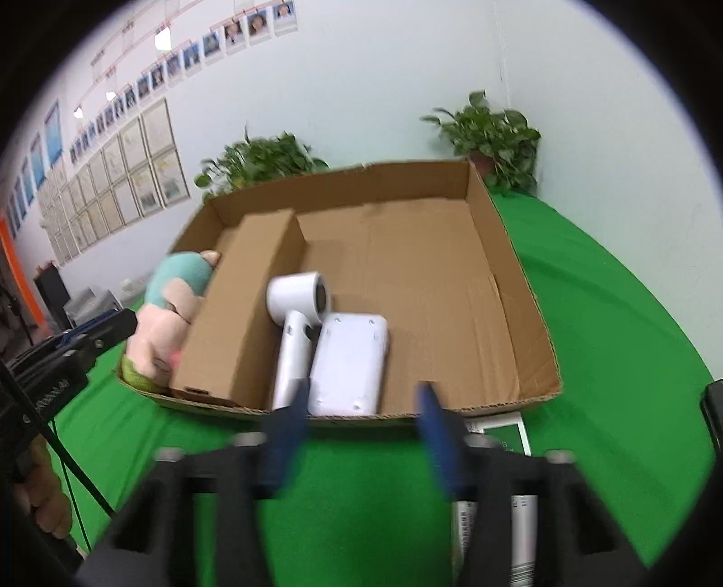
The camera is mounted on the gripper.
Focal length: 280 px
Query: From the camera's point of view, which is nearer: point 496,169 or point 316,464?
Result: point 316,464
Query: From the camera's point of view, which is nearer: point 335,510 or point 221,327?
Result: point 335,510
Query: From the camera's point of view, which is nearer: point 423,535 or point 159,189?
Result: point 423,535
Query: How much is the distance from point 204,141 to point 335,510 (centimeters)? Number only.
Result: 152.5
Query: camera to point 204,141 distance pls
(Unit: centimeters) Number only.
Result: 101.5
